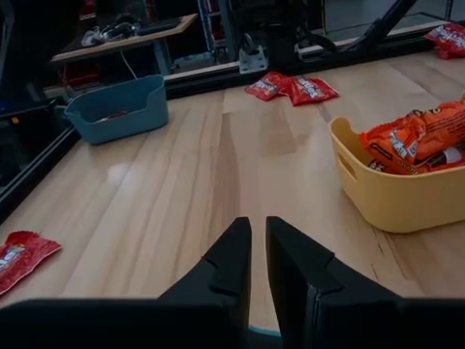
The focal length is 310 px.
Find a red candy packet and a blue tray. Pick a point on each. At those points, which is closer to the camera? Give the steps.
Red candy packet: pixel (305, 90), depth ≈ 46.5 cm
Blue tray: pixel (136, 97), depth ≈ 53.9 cm
Compare the depths: 46.5 < 53.9
Answer: red candy packet
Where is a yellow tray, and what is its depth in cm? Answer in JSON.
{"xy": [407, 204], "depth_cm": 20.2}
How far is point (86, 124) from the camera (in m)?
0.464
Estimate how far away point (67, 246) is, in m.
0.297
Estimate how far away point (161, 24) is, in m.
2.343
